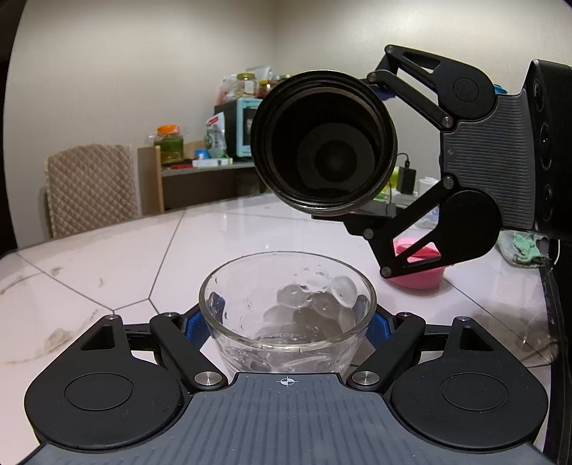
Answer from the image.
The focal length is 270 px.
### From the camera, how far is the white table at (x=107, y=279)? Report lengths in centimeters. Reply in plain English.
The white table at (x=107, y=279) lies at roughly 27.9 centimeters from the camera.

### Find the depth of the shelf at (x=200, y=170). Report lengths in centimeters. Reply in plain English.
From the lens, the shelf at (x=200, y=170) is about 103.1 centimeters away.

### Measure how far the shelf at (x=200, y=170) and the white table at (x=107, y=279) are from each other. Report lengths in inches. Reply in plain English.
The distance separating the shelf at (x=200, y=170) and the white table at (x=107, y=279) is roughly 32.5 inches.

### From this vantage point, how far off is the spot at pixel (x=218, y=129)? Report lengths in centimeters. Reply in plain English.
The spot at pixel (x=218, y=129) has a depth from the camera of 115.5 centimeters.

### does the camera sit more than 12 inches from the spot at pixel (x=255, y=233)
yes

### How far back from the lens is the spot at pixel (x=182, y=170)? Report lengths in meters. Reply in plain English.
The spot at pixel (x=182, y=170) has a depth from the camera of 0.990 meters.

